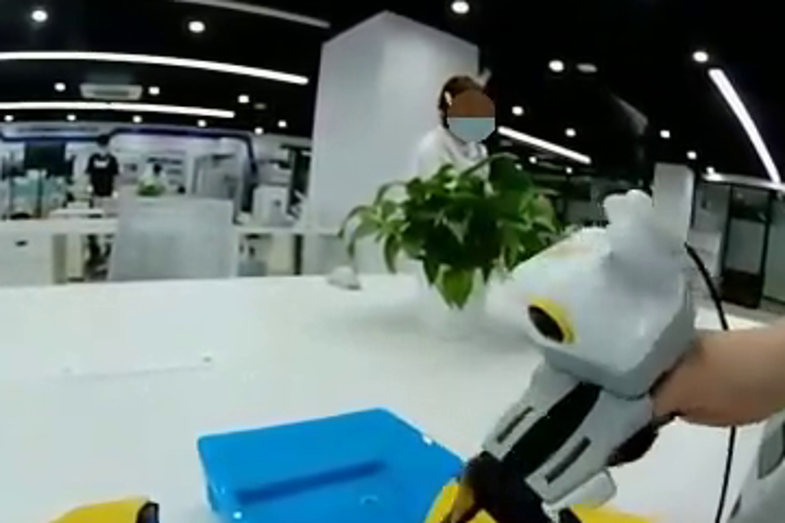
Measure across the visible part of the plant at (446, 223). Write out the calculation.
Real size: about 21.8 cm
Edge pixels: (415, 179), (486, 279)
Size in the image = sqrt((486 - 415)^2 + (279 - 179)^2) = 123 px
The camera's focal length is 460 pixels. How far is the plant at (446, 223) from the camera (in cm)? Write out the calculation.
Depth = focal length * real size / size in the image = 460 * 21.8 / 123 = 81.5 cm
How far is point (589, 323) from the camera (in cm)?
17.8
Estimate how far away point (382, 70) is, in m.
3.117
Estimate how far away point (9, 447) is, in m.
0.315
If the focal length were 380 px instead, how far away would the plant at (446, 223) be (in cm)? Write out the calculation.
Depth = focal length * real size / size in the image = 380 * 21.8 / 123 = 67.3 cm
